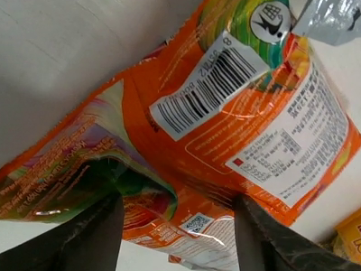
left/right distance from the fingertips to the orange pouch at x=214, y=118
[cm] For the orange pouch at x=214, y=118: 1.3 cm to the right.
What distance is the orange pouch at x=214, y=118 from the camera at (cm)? Roughly 10.9 cm from the viewpoint.
